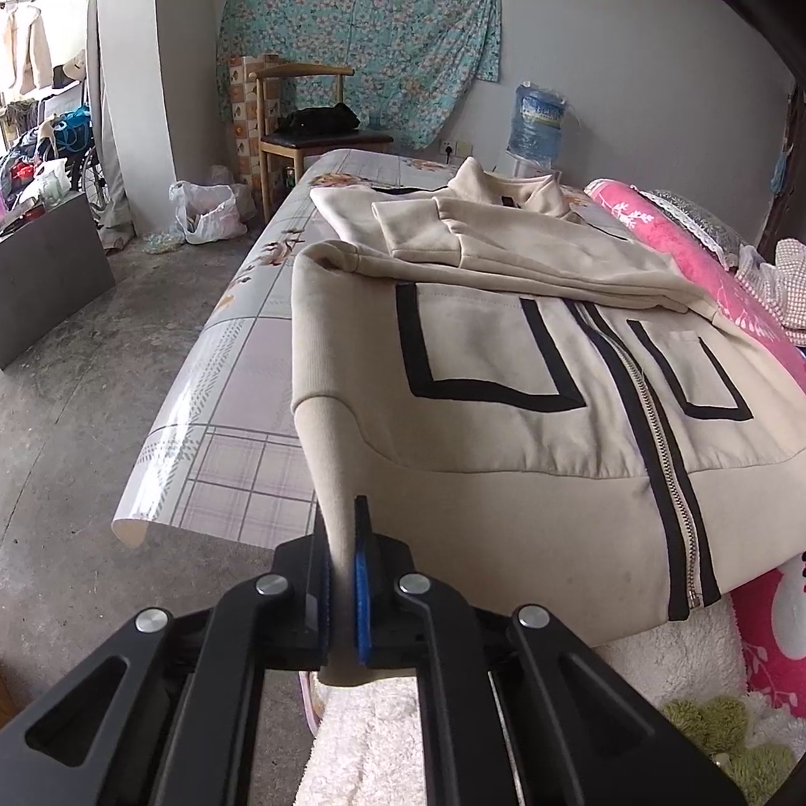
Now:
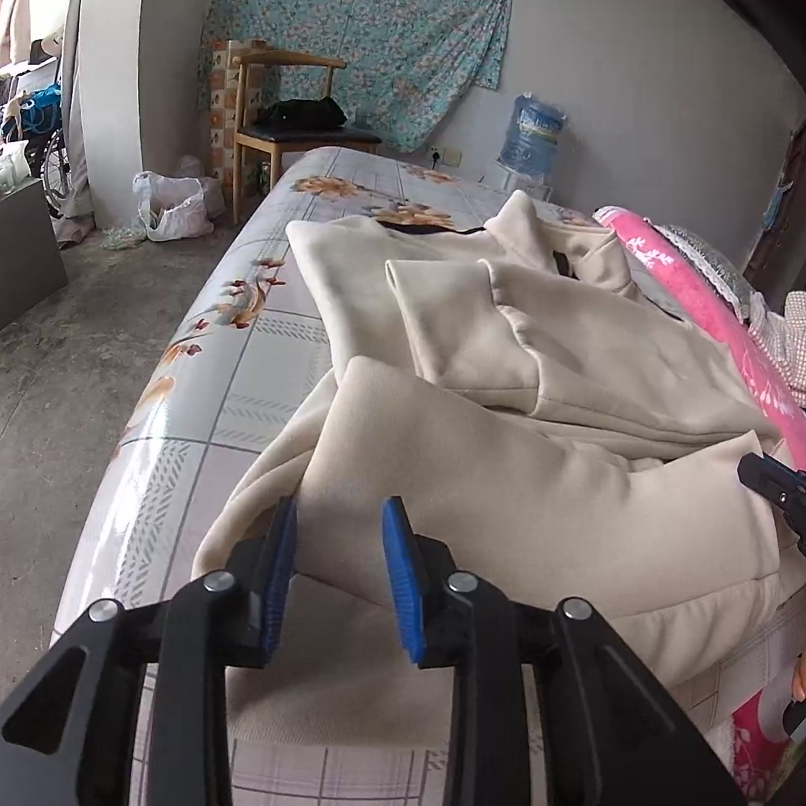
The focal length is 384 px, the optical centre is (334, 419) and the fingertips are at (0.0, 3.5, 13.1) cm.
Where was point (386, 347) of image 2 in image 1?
[373, 240]
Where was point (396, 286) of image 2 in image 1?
[376, 213]
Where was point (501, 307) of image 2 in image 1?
[444, 219]
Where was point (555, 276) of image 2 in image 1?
[495, 206]
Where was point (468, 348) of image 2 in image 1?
[419, 236]
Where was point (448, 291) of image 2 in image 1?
[408, 212]
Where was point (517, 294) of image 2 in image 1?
[458, 214]
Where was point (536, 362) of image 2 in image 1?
[459, 238]
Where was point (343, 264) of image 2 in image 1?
[347, 208]
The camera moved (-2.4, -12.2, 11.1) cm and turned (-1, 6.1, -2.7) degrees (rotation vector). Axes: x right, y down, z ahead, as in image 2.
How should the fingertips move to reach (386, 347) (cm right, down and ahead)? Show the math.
Same point in image 1: (373, 240)
Lens distortion: too large to triangulate
Depth by eye ≈ 18.8 cm
Right of the camera = (x - centre x) × depth / focal length = (386 - 334) × 18.8 / 384 = 2.5 cm
Down from the camera = (y - centre y) × depth / focal length = (347 - 419) × 18.8 / 384 = -3.5 cm
From the fingertips = (right, down, depth) - fingertips = (2.5, -3.5, 18.8) - (0.0, 3.5, 13.1) = (2.5, -7.0, 5.7) cm
Between the fingers? no
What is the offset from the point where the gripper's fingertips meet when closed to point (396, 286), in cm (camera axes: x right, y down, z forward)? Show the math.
Same point in image 1: (376, 213)
Lens distortion: too large to triangulate
Depth by eye ≈ 21.1 cm
Right of the camera ≈ 3.6 cm
Down from the camera ≈ -7.7 cm
From the fingertips = (right, down, depth) - fingertips = (3.6, -7.7, 21.1) - (0.0, 3.5, 13.1) = (3.6, -11.2, 8.0) cm
Between the fingers? no
